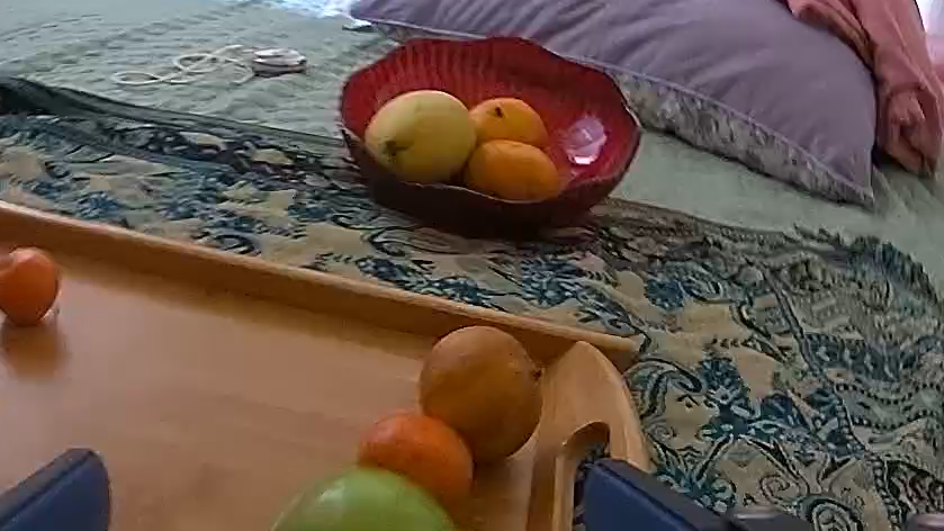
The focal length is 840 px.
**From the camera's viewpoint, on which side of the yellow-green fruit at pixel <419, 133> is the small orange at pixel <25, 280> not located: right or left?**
right

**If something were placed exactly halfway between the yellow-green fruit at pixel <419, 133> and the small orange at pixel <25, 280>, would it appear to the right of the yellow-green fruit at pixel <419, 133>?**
no

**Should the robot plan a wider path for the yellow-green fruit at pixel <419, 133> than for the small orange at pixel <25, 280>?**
yes

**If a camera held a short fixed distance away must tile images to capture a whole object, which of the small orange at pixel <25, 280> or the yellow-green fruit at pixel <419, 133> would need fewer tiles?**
the small orange

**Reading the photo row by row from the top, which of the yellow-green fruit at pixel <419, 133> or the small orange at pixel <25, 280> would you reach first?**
the yellow-green fruit

